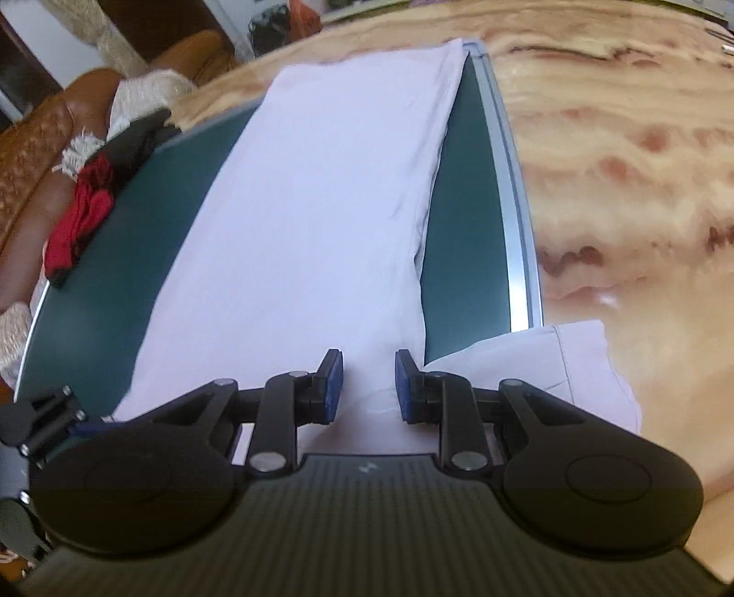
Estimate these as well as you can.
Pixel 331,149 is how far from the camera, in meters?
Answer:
0.270 m.
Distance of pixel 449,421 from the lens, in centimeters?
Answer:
The depth is 7.2 cm.
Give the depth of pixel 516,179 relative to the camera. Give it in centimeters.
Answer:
It's 20.2 cm away.
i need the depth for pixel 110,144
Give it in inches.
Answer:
Looks like 17.6 in.
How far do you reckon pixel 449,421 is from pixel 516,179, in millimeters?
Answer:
roughly 184 mm
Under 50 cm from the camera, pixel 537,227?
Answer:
yes
